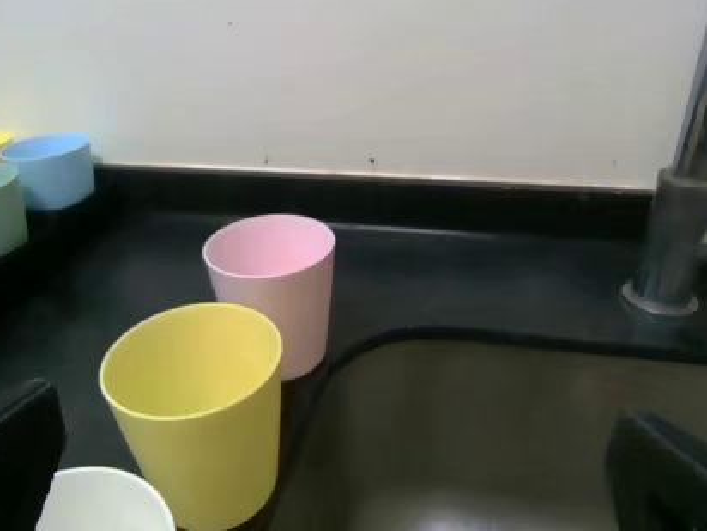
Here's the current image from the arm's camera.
The side of the image the pink cup at pixel 270,253 must move toward to reach the faucet is the right.
From the camera's view, relative to the faucet, the yellow cup at pixel 189,368 is on the left.
In image terms, the vertical direction the faucet must move to reach the yellow cup at pixel 189,368 is down.
In image terms, the vertical direction the pink cup at pixel 270,253 must move to reach the yellow cup at pixel 189,368 is down.
